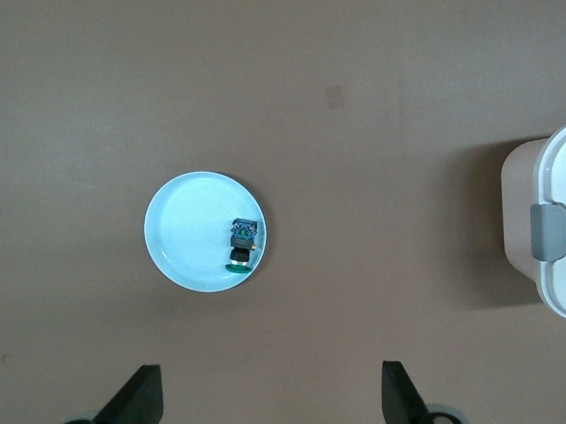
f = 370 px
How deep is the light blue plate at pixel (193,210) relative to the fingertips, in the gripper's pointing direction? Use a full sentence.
The gripper's remaining advance to be level with the light blue plate at pixel (193,210) is 410 millimeters.
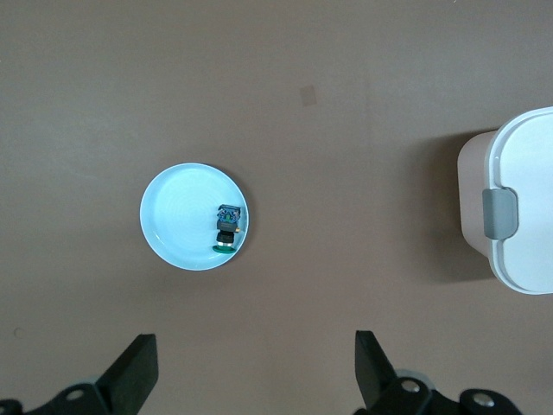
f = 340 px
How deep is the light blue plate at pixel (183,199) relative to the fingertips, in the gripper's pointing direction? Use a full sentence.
The gripper's remaining advance to be level with the light blue plate at pixel (183,199) is 416 millimeters.
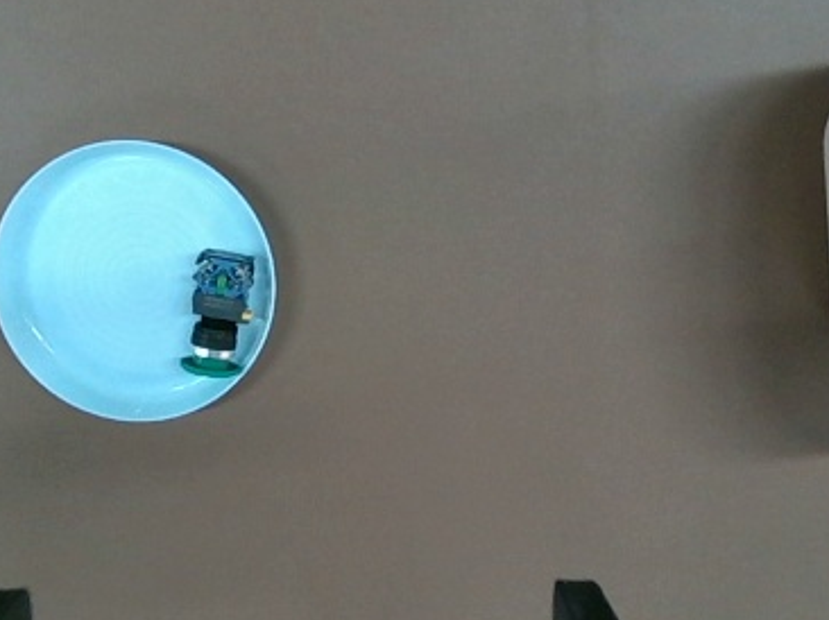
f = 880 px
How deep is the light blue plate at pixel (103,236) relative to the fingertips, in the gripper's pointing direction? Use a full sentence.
The gripper's remaining advance to be level with the light blue plate at pixel (103,236) is 416 millimeters.
